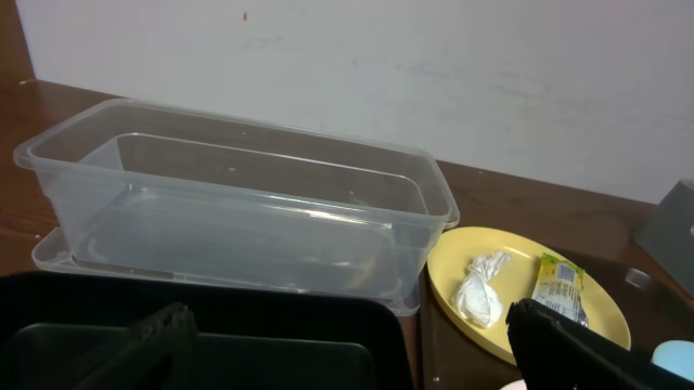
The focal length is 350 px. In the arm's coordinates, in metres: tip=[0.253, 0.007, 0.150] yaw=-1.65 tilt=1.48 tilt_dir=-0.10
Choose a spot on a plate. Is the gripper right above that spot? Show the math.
Plate: at (463, 242)
Spot straight below the gripper: below the picture
Error right in the picture ≈ 0.160 m
Error up in the picture ≈ 0.245 m
Picture right, in the arm's axes = (cos(yaw), sin(yaw)) = (cos(-1.65), sin(-1.65)) = (-0.079, -0.997)
Picture up, in the arm's axes = (-sin(yaw), cos(yaw)) = (0.997, -0.079)
Move = error right * picture right + error up * picture up = 0.160 * (-0.079, -0.997) + 0.245 * (0.997, -0.079) = (0.232, -0.179) m
New position = tip + move = (0.253, 0.007) + (0.232, -0.179) = (0.485, -0.172) m
Distance to move = sqrt(0.232^2 + (-0.179)^2) = 0.293 m
Lined up (within 0.02 m)? 0.293 >= 0.02, so no
